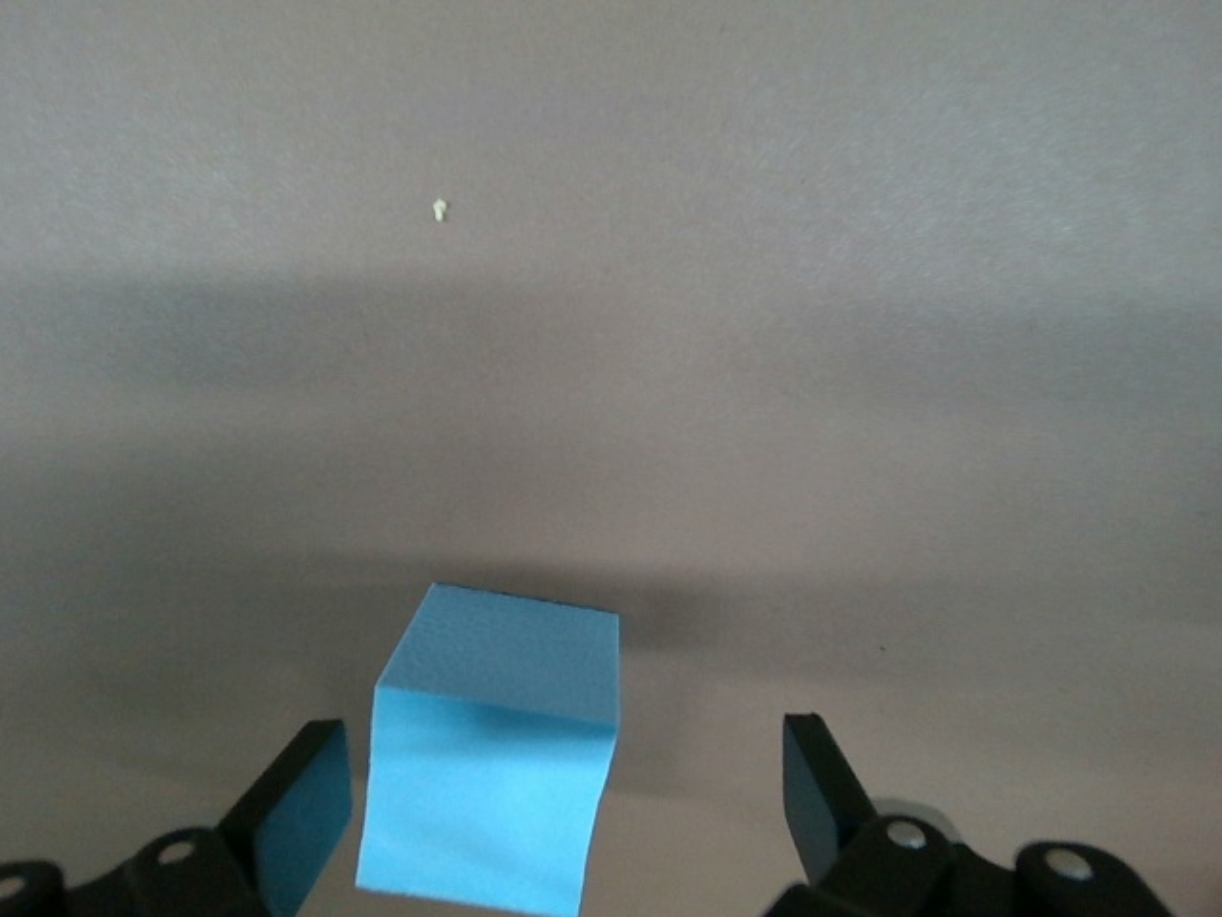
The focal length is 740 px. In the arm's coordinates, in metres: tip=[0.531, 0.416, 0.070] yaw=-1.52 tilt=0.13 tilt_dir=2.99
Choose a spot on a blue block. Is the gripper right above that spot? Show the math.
Blue block: pixel (493, 763)
Where the gripper would land: (571, 695)
Error right in the image ≈ -0.019 m
Error up in the image ≈ -0.012 m
Image right, in the arm's axes = (cos(yaw), sin(yaw)) = (cos(-1.52), sin(-1.52)) = (0.051, -0.999)
Image up, in the arm's axes = (-sin(yaw), cos(yaw)) = (0.999, 0.051)
Move = error right * image right + error up * image up = -0.019 * (0.051, -0.999) + (-0.012) * (0.999, 0.051) = (-0.013, 0.018) m
New position = tip + move = (0.531, 0.416) + (-0.013, 0.018) = (0.518, 0.434) m
Distance to move = sqrt((-0.013)^2 + 0.018^2) = 0.022 m
Lined up (within 0.02 m)? 0.022 >= 0.02, so no
